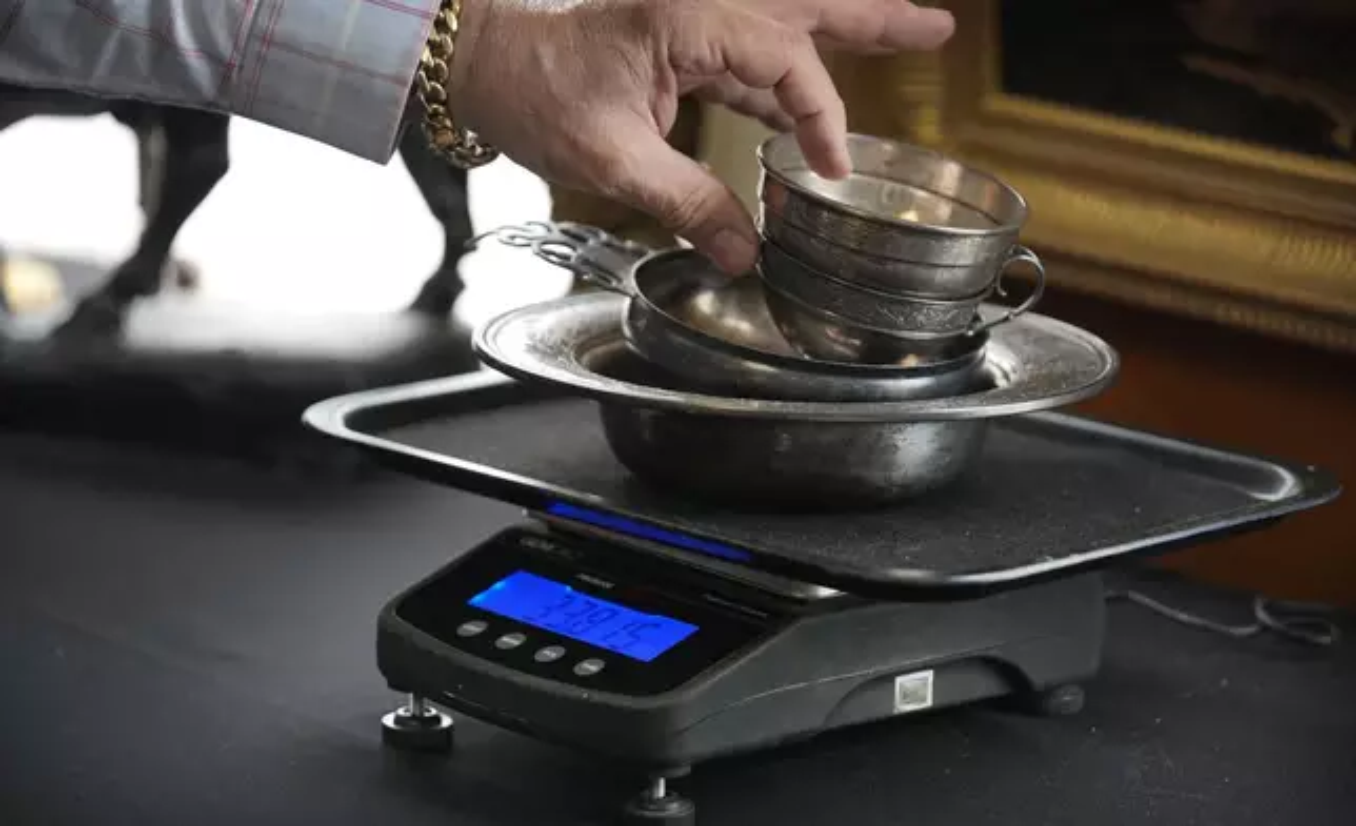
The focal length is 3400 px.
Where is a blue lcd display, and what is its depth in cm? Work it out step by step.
Pixel: (582, 616)
Edge pixels: (483, 591), (681, 641)
Size in the image = sqrt((681 - 483)**2 + (641 - 591)**2) = 204 px
True size ~ 7.3 cm
Distance = focal length * true size / size in the image = 3400 * 7.3 / 204 = 121.7 cm
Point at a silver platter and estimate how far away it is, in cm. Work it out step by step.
Pixel: (594, 331)
Edge pixels: (474, 344), (1106, 382)
Size in the image = sqrt((1106 - 474)**2 + (382 - 344)**2) = 633 px
True size ~ 23.0 cm
Distance = focal length * true size / size in the image = 3400 * 23.0 / 633 = 123.5 cm
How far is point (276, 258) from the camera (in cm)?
161.5
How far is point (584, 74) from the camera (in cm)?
117.1
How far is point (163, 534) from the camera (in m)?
1.459
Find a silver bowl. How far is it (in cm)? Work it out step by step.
Pixel: (727, 325)
Edge pixels: (479, 237), (963, 392)
Size in the image = sqrt((963 - 479)**2 + (392 - 237)**2) = 508 px
True size ~ 18.2 cm
Distance = focal length * true size / size in the image = 3400 * 18.2 / 508 = 121.8 cm
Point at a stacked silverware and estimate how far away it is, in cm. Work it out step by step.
Pixel: (887, 253)
Edge pixels: (761, 230), (1043, 279)
Size in the image = sqrt((1043 - 761)**2 + (279 - 230)**2) = 286 px
True size ~ 10.0 cm
Distance = focal length * true size / size in the image = 3400 * 10.0 / 286 = 118.9 cm
